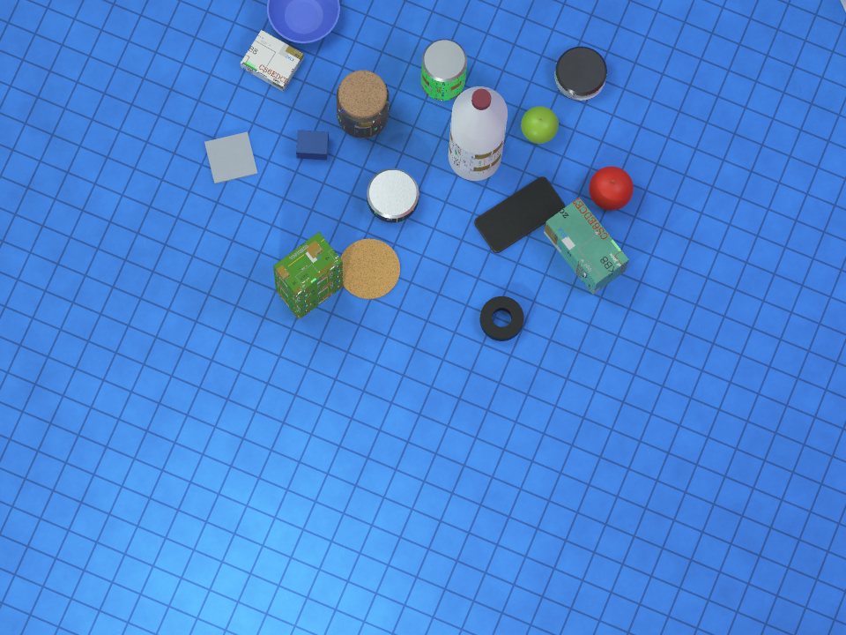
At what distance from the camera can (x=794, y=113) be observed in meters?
5.374

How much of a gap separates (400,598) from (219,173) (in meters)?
0.760

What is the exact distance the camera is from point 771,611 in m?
5.177

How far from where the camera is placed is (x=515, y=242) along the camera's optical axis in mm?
5314

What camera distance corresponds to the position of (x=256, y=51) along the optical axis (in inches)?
210.88

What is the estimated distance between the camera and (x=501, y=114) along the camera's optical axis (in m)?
5.104

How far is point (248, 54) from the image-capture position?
5.355 meters

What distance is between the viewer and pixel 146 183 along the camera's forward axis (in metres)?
5.326

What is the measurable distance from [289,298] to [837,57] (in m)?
1.005

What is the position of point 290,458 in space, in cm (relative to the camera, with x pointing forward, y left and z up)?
(522.2, 21.3, -22.6)

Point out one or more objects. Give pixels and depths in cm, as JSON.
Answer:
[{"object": "block", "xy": [312, 145], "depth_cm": 531.2}]

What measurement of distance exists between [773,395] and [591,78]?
1.970ft

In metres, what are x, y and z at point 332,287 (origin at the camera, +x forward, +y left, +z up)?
(5.238, 0.145, 0.049)

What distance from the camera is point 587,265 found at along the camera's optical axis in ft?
17.161

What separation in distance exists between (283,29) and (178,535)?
86.0 centimetres
